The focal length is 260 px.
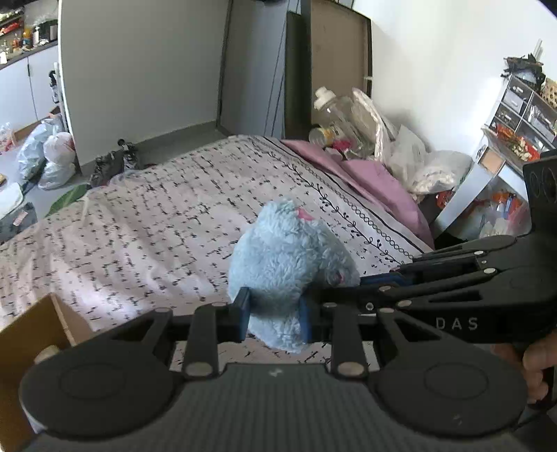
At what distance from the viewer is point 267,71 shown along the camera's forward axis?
1.128 meters

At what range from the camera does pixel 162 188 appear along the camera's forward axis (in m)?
0.442

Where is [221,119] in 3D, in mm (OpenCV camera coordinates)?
(-351, -749, 1574)

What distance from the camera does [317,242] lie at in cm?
14.8

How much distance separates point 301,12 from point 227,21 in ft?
3.064

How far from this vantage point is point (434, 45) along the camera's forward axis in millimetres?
558

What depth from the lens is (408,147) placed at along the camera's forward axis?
0.623 metres

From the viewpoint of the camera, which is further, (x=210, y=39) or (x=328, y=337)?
(x=210, y=39)

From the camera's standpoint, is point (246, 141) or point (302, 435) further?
point (246, 141)

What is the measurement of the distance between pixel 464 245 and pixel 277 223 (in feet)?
0.478

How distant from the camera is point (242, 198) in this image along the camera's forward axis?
17.95 inches

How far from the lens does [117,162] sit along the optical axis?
1.122 metres

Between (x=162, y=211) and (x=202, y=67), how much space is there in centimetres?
127.5

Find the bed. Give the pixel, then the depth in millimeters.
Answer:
(139, 226), 385 millimeters

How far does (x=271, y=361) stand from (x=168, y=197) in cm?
32.5

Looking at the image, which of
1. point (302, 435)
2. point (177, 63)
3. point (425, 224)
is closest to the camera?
point (302, 435)

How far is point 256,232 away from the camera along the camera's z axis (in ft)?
0.508

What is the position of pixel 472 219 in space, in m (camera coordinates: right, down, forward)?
(0.655, -0.043, 0.675)
